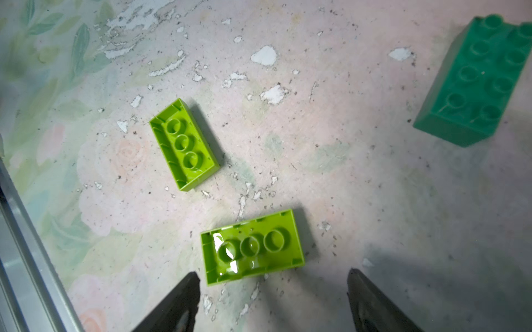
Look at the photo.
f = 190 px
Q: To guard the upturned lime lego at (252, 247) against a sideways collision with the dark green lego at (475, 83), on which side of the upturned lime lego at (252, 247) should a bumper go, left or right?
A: right
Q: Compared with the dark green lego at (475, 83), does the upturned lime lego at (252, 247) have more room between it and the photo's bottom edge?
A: no
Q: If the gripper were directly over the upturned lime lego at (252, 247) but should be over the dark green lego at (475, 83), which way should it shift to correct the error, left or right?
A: right
